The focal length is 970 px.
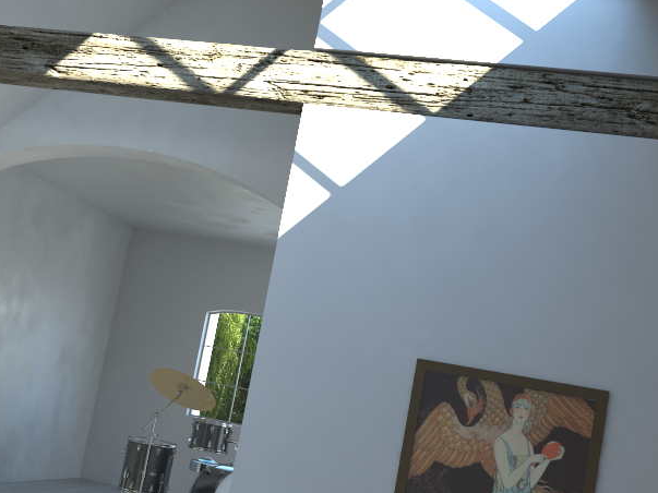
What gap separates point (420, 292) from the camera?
12.9ft

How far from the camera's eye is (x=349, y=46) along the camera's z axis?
4205mm

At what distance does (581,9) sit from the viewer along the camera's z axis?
402cm

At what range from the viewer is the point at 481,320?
3.86m

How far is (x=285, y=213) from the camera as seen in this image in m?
4.12

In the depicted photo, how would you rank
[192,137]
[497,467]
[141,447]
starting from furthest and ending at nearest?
1. [141,447]
2. [192,137]
3. [497,467]

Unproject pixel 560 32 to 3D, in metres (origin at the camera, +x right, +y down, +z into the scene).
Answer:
(0.94, -0.87, 4.02)

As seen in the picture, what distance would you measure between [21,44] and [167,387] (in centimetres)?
432

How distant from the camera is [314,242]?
160 inches

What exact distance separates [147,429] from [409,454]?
747cm

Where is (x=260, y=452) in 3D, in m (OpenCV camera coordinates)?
(-0.28, 0.84, 3.94)

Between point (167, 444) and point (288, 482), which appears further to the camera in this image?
point (167, 444)

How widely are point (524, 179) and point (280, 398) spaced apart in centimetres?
133

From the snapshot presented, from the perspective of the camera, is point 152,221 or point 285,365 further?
point 152,221

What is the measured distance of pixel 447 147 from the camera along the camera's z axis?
4024 millimetres

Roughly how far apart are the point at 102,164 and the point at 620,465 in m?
5.50

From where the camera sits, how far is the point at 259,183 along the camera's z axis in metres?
5.54

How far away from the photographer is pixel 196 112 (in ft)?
18.7

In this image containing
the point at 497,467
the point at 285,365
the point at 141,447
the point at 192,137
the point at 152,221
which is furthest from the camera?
the point at 152,221

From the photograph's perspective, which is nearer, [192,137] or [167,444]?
[192,137]

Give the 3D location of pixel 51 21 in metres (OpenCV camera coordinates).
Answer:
(-1.55, -1.26, 5.38)

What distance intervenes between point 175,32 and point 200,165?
0.86 metres

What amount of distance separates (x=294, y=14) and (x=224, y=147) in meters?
0.88
